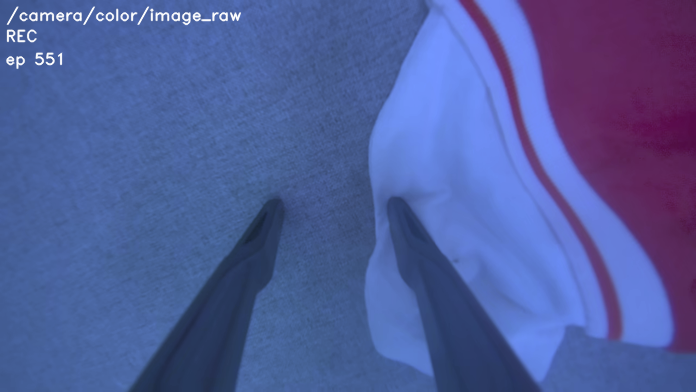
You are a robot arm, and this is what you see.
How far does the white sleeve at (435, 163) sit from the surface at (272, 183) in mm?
59 mm
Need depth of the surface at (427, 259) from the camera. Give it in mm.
74 mm
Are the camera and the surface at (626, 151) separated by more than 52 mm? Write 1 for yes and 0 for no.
1
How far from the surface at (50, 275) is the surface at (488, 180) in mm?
191 mm
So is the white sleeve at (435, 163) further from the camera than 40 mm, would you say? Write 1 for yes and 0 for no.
1
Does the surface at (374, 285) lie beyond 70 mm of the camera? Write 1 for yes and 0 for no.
1
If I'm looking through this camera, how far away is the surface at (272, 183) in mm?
97 mm
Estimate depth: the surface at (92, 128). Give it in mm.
99 mm
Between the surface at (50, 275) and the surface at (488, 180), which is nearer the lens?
the surface at (488, 180)
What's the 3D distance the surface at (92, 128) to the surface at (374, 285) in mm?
123 mm
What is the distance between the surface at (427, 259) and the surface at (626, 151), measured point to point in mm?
81 mm
